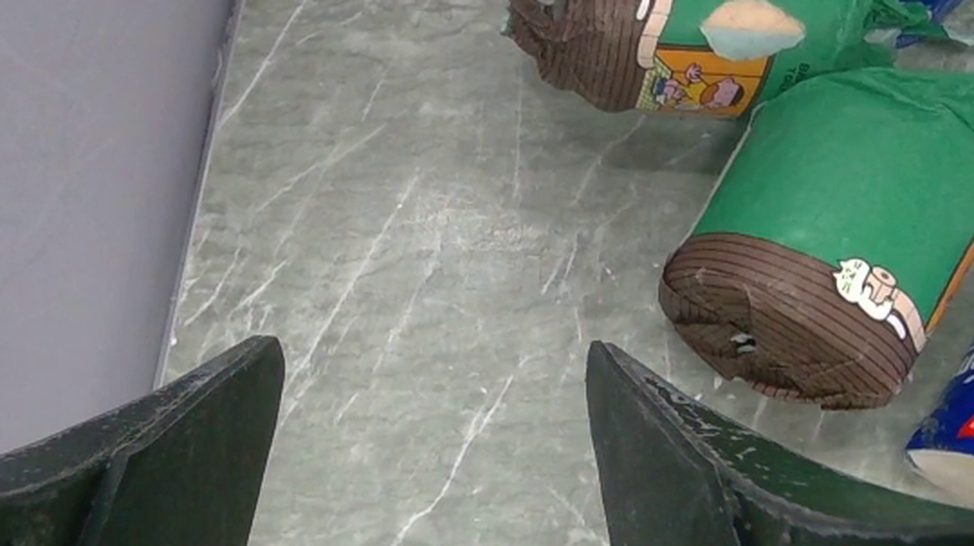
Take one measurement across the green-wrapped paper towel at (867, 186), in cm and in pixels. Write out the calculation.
Real size ≈ 16.1 cm
Edge pixels: (748, 382), (937, 72)
Size in the image = √((937 - 748)² + (382 - 72)²) = 363 px
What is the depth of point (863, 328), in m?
0.280
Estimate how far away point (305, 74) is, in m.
0.440
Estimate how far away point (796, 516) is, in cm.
6.2
